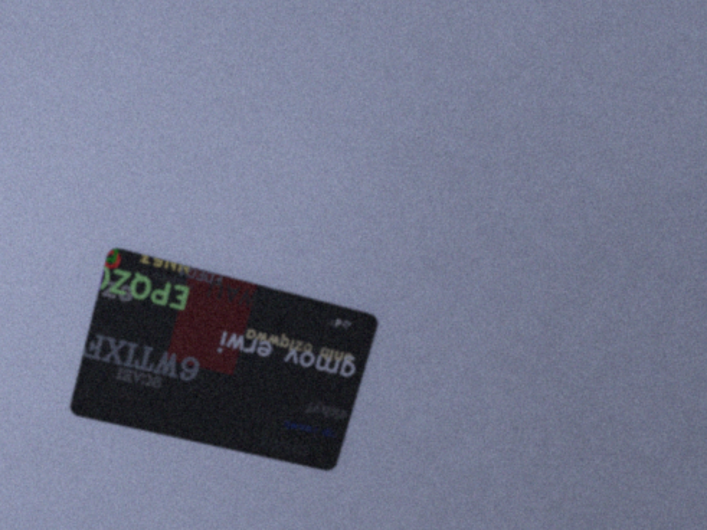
<question>If I'm looking through this camera, how far away is point [524, 344]?</question>
<answer>11.1 inches, roughly.</answer>
<question>Camera-to-point [32, 117] range?</question>
<answer>9.9 inches, roughly.</answer>
<question>Looking at this photo, what's the depth of the card at [221, 360]?</question>
<answer>10.6 inches.</answer>
<question>Find the distance between point [349, 369] and the camera.</question>
<answer>Approximately 10.8 inches.</answer>
<question>How far does the camera sit from point [218, 490]?</question>
<answer>Looks like 10.8 inches.</answer>
<question>How much distance separates the camera from point [68, 163]?</question>
<answer>Depth: 10.0 inches.</answer>
<question>Need depth of point [388, 510] from the camera.</question>
<answer>Depth: 11.2 inches.</answer>
